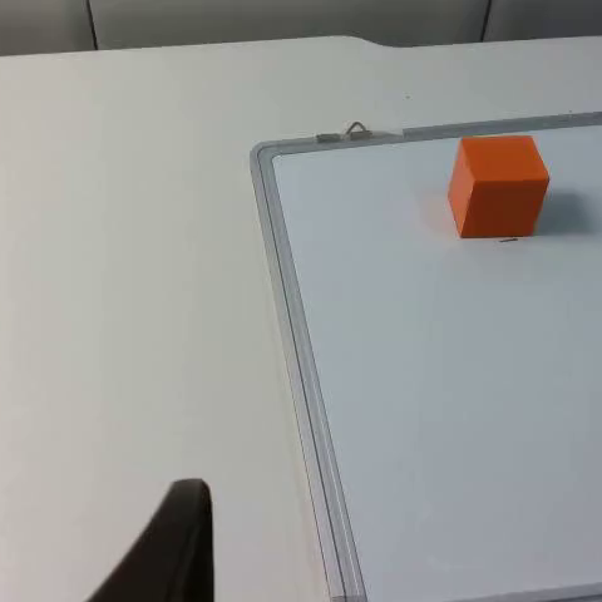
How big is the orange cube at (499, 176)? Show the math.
Physical size ≈ 6.7 cm
Edge pixels: (499, 137), (499, 236)
Size in pixels = 236 - 137 = 99 px
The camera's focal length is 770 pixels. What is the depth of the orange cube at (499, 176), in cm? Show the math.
Depth = focal length · physical size / size in pixels = 770 · 6.7 / 99 = 52.1 cm
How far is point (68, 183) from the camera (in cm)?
60.6
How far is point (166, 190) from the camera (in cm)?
59.7
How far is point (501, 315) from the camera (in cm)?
49.8
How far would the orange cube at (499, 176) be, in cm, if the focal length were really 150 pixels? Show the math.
Depth = focal length · physical size / size in pixels = 150 · 6.7 / 99 = 10.2 cm
